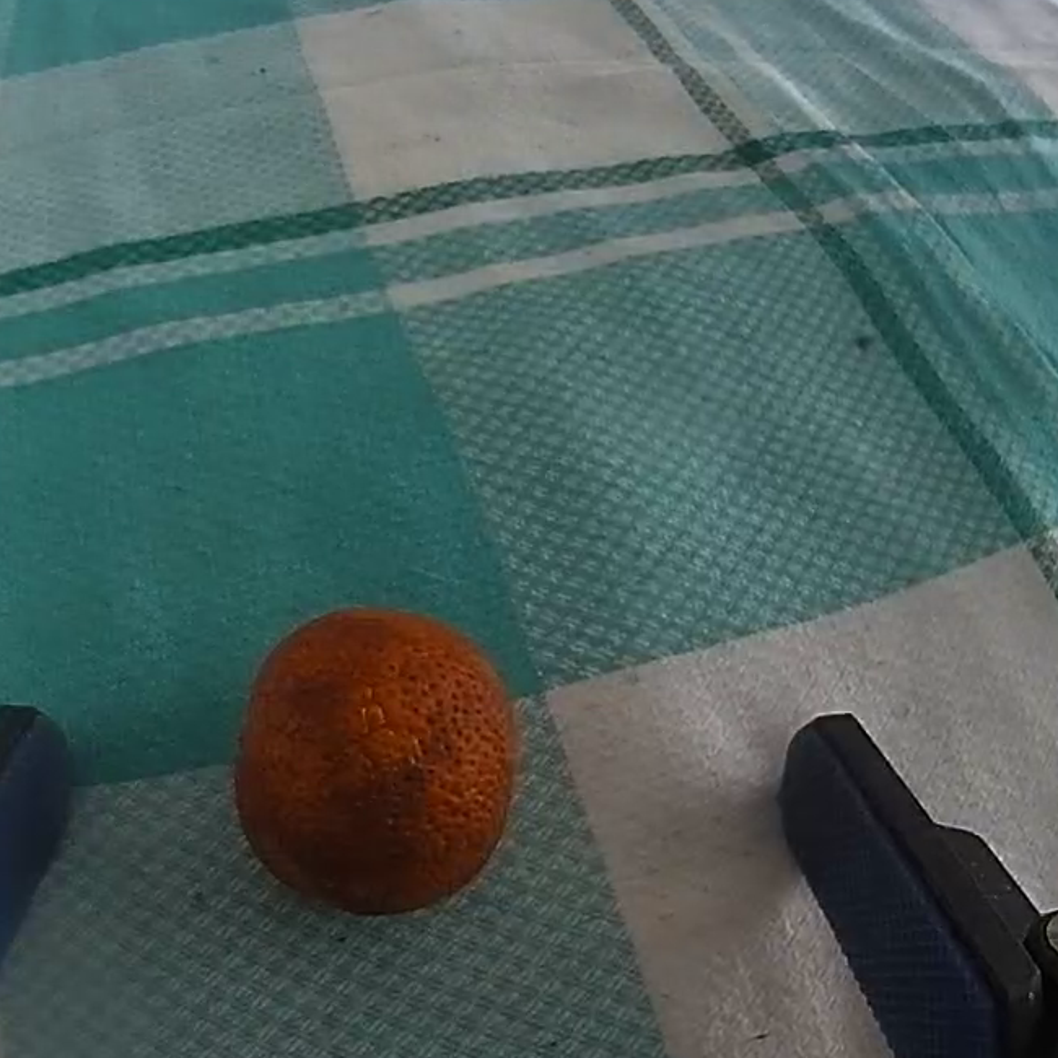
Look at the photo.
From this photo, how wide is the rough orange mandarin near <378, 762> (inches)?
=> 1.1 inches.
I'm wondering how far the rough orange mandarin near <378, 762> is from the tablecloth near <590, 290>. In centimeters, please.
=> 10.0 centimeters.
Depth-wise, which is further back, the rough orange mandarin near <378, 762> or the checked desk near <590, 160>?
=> The checked desk.
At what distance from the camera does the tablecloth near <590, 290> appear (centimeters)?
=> 16.5 centimeters.
